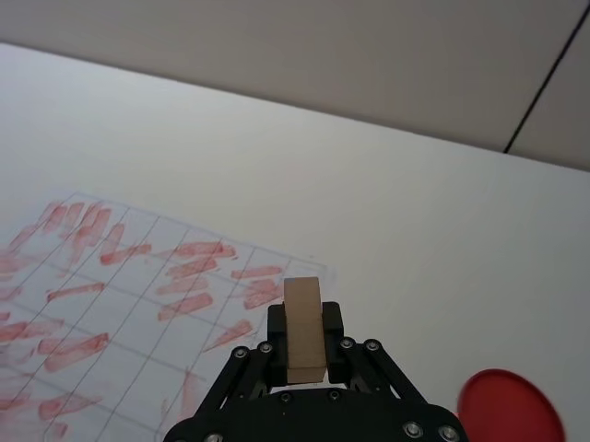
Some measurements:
Estimate the actual length of the stamp. Measure in centimetres. Format: JSON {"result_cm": 4.6}
I need the width of the stamp. Measure in centimetres. Format: JSON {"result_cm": 1.6}
Compute the depth of the red-marked sheet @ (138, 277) in camera coordinates. Measure in centimetres. Format: JSON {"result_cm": 30.9}
Need the closer of the white counter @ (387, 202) and the stamp to the camera. Format: JSON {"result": "stamp"}
